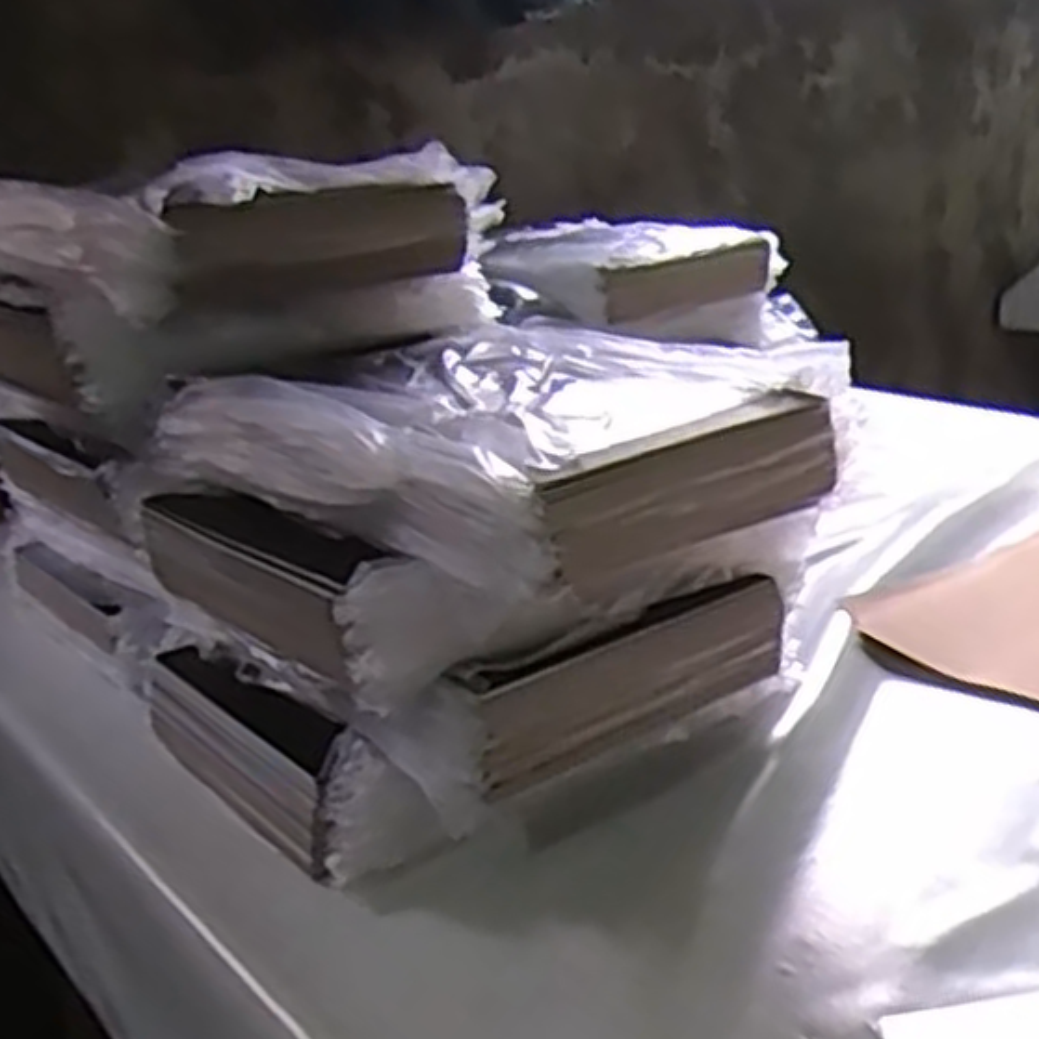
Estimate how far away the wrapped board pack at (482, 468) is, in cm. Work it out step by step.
Endpoints: (150, 455), (835, 455)
True span ~ 47.3 cm
Apparent span = 835 - 150 = 685 px
Focal length ~ 1270 px
Distance from the camera = focal length * true span / apparent span = 1270 * 47.3 / 685 = 87.7 cm
